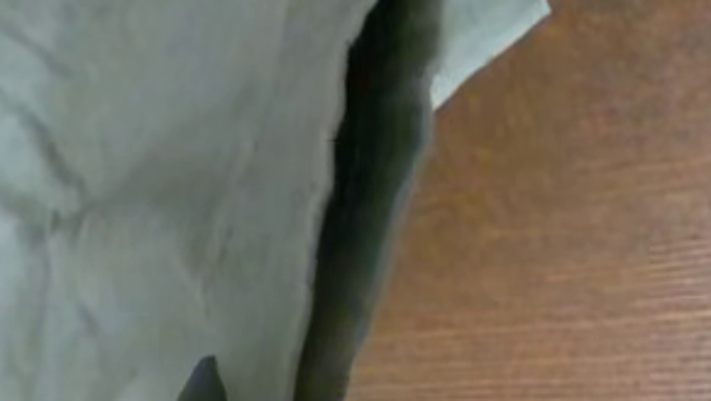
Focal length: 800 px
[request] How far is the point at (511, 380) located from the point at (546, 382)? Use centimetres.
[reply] 0.8
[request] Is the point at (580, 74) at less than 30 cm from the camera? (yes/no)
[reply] yes
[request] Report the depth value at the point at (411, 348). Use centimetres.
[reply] 22.7
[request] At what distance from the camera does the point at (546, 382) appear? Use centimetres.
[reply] 21.9
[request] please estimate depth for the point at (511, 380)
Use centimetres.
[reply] 22.1
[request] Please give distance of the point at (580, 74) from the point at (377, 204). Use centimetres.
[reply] 6.1
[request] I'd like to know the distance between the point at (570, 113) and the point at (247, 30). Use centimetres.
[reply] 8.7
